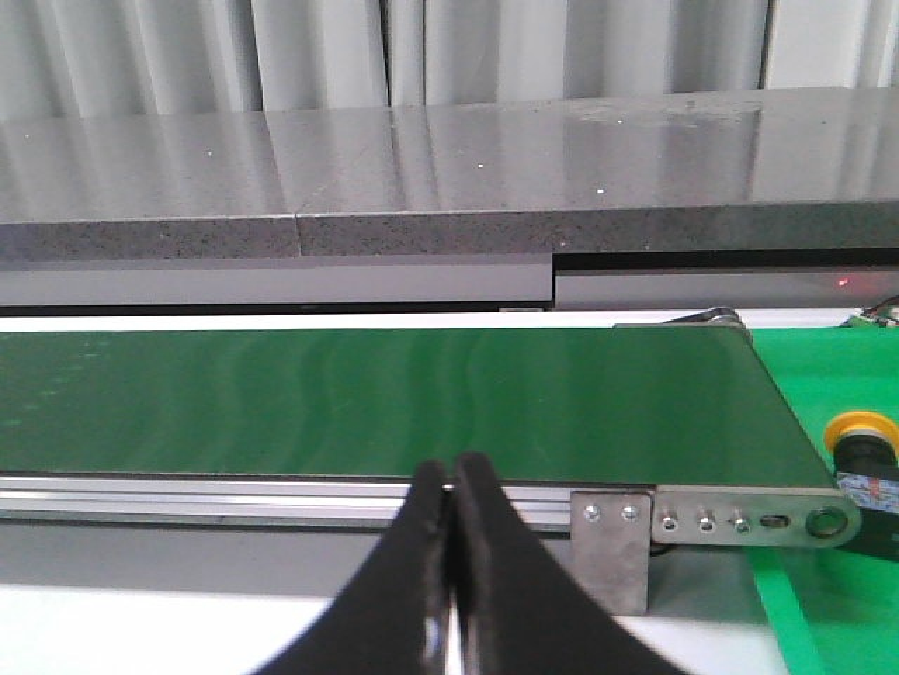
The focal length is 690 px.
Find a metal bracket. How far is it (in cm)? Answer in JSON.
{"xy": [610, 519], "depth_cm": 29.9}
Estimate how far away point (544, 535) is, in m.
0.32
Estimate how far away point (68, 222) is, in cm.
62.6
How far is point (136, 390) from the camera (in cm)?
39.6
